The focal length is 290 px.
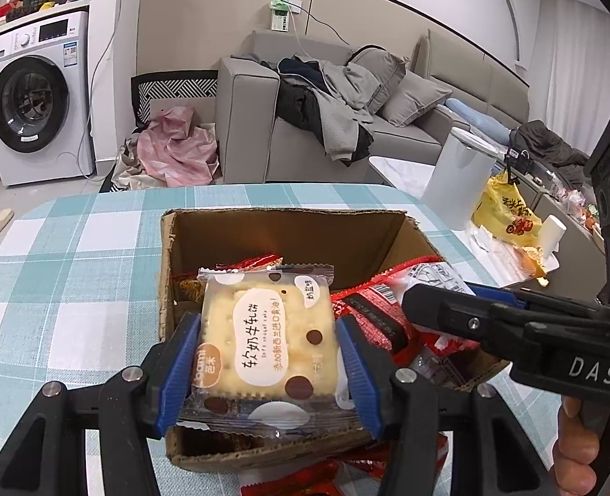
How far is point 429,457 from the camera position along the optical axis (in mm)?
48

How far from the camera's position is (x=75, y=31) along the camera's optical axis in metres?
0.749

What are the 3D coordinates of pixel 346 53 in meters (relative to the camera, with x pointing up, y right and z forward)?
(1.605, 0.396, 1.999)

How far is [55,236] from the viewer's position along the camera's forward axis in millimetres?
321

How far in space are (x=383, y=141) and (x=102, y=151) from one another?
1676 millimetres

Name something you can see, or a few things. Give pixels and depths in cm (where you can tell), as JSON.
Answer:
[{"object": "clear-wrapped biscuit pack", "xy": [268, 343]}, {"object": "grey sofa", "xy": [258, 104], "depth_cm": 118.7}, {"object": "white cylindrical bin", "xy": [460, 174], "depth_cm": 73.9}, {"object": "open cardboard box", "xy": [183, 249], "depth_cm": 24.1}, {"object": "counter", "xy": [57, 249], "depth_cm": 30.4}, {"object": "washing machine", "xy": [38, 104], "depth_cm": 92.0}]

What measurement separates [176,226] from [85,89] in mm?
1499

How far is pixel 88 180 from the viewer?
127.8cm

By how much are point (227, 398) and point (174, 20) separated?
249.1 cm

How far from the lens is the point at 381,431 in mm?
65

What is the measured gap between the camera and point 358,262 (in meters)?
0.324

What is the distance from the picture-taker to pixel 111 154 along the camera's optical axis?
1.302 m

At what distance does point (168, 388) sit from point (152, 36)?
249.3cm

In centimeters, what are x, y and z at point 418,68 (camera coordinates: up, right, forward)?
(175.0, 118.7, 232.0)

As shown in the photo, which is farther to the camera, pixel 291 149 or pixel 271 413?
pixel 291 149

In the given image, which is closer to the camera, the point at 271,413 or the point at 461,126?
the point at 271,413

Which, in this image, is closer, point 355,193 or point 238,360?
point 238,360

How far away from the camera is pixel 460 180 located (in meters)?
0.747
